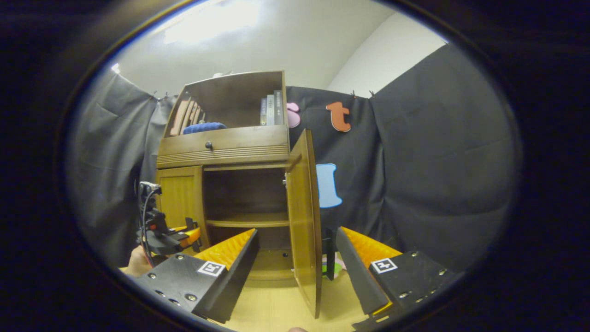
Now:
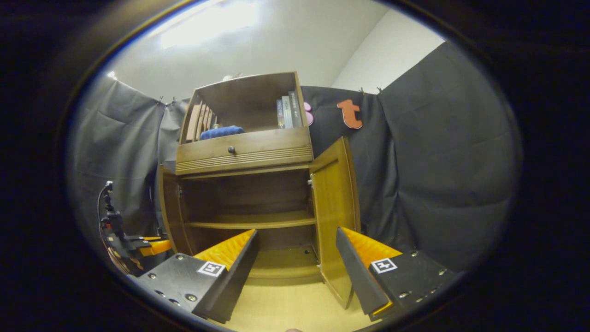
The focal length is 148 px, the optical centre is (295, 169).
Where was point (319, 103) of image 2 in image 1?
[308, 104]
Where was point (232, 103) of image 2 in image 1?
[220, 100]
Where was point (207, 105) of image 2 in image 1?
[196, 102]
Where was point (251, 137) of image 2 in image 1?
[230, 133]
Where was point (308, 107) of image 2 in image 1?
[295, 107]
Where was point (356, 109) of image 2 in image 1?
[346, 111]
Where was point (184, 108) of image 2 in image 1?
[173, 103]
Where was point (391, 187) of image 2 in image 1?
[377, 192]
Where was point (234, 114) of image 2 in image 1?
[221, 111]
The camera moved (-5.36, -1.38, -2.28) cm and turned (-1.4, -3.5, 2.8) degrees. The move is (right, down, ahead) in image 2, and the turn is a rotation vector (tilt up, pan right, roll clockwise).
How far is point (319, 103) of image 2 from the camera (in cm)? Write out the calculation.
In image 1: (308, 104)
Lens distortion: too large to triangulate
Depth ≈ 99.6 cm
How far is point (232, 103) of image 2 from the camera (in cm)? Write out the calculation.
In image 1: (220, 100)
Lens distortion: too large to triangulate
Depth ≈ 82.5 cm
